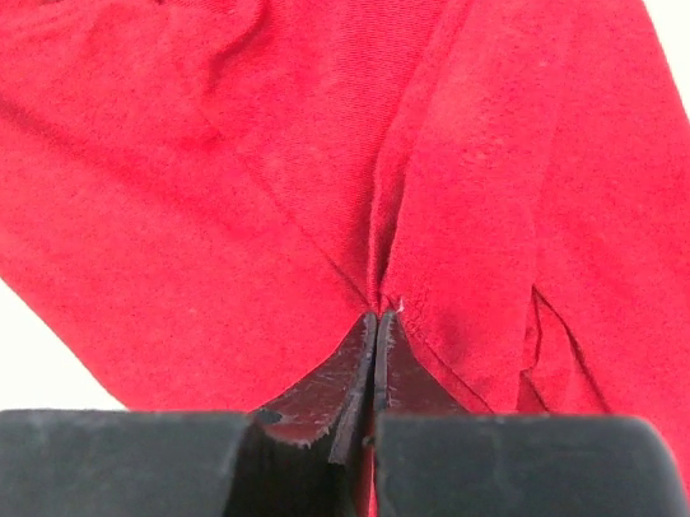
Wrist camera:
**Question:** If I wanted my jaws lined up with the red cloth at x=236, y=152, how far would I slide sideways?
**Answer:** Taken left-right from the claw, the red cloth is located 2.0 inches left.

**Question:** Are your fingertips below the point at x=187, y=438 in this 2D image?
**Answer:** No.

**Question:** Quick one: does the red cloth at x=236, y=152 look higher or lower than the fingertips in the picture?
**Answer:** In the picture, the red cloth at x=236, y=152 appears higher than the fingertips.

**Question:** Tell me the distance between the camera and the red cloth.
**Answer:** In camera coordinates, the red cloth has a depth of 6.7 inches.

